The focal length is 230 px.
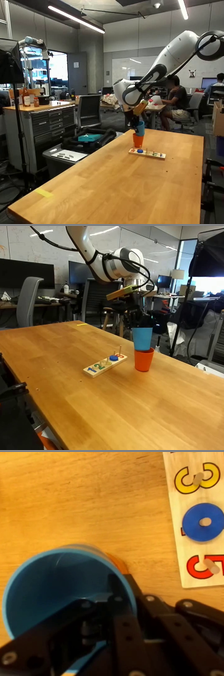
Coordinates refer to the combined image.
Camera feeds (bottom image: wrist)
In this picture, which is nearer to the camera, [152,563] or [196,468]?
[196,468]

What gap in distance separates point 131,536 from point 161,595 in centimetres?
7.7

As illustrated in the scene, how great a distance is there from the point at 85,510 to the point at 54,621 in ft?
0.666

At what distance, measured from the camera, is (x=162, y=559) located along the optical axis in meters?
0.270

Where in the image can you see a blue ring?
(206, 510)

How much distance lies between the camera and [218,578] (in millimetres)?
251

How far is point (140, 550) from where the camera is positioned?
274 mm

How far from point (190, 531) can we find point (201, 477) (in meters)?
0.053

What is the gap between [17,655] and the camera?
8.0 cm

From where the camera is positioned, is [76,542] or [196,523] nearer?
[196,523]

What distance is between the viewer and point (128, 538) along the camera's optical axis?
275 millimetres

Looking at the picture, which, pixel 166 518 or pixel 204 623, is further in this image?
pixel 166 518

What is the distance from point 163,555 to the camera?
0.881 ft

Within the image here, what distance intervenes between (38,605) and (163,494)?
180 mm

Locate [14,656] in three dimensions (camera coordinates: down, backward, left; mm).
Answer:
(34, -80, 36)

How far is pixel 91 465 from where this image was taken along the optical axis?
27.4 cm

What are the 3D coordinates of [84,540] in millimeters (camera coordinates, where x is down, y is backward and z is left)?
(-30, -289, 35)

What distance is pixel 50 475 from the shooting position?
0.945 ft
